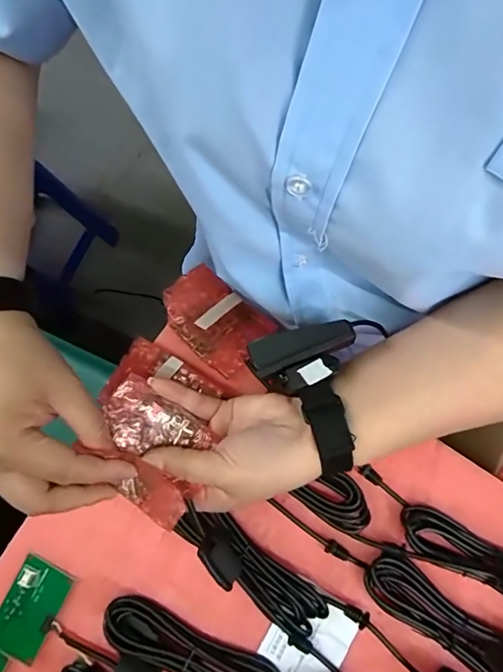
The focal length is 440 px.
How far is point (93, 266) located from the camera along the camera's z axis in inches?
54.47

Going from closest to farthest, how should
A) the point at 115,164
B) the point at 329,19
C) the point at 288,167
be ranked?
1. the point at 329,19
2. the point at 288,167
3. the point at 115,164

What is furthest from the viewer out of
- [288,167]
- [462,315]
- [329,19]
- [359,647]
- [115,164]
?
[115,164]

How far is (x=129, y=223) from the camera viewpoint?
148.8 cm

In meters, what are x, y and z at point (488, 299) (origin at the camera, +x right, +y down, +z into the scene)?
(0.158, -0.025, 0.294)

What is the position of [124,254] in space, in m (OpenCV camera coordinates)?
(-0.417, -0.268, 1.473)

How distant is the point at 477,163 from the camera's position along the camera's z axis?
0.158 metres

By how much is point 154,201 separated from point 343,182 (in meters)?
1.473

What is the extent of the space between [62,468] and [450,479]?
0.302 metres

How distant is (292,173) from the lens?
194 mm

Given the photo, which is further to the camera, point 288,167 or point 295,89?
point 288,167

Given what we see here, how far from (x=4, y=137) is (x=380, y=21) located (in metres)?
0.264

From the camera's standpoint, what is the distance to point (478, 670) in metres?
0.320

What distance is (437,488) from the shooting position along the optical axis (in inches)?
14.41

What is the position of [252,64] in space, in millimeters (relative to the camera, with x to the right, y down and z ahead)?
(0, -103, 171)

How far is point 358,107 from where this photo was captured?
165 mm

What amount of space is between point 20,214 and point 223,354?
186 mm

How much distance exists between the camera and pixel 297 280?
314 millimetres

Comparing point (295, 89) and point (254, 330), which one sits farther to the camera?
point (254, 330)

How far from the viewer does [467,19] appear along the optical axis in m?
0.140

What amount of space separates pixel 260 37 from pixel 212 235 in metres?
0.120

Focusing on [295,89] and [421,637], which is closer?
[295,89]

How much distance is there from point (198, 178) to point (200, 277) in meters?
0.184
